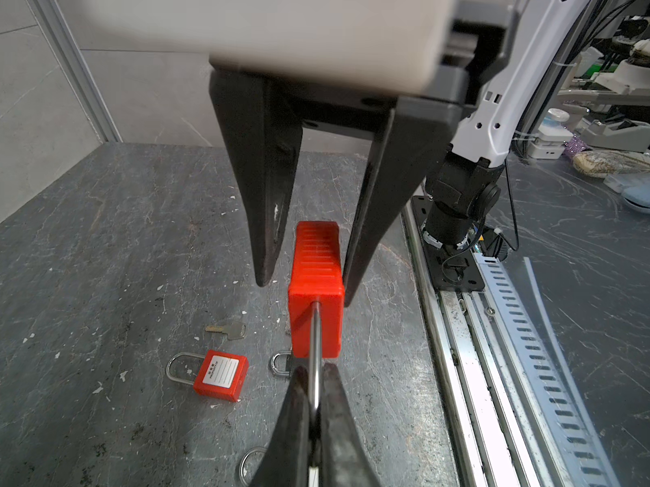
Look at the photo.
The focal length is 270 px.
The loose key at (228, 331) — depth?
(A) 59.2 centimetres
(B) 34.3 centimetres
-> B
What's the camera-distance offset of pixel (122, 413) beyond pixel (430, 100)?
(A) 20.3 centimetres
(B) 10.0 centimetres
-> A
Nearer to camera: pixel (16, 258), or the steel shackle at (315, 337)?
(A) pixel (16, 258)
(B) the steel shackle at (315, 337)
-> B
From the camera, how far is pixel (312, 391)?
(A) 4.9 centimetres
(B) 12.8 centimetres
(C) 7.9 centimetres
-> C
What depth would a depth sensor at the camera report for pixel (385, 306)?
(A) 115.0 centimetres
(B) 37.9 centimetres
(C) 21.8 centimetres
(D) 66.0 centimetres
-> B
